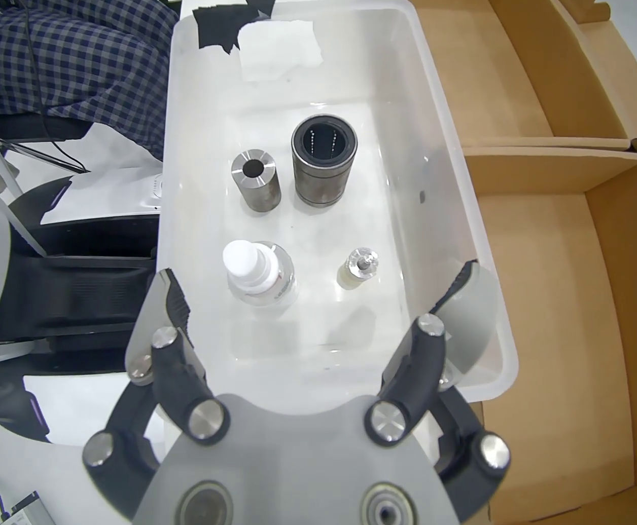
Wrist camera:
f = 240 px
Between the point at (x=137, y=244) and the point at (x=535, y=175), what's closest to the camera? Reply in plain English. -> Looks like the point at (x=535, y=175).
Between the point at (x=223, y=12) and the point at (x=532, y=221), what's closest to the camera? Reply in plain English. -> Looks like the point at (x=223, y=12).
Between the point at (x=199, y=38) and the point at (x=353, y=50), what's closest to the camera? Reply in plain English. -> Looks like the point at (x=199, y=38).
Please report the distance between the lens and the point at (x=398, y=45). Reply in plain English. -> 19.7 centimetres, roughly.
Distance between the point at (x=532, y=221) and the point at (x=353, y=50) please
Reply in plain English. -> It comes to 25.0 centimetres.
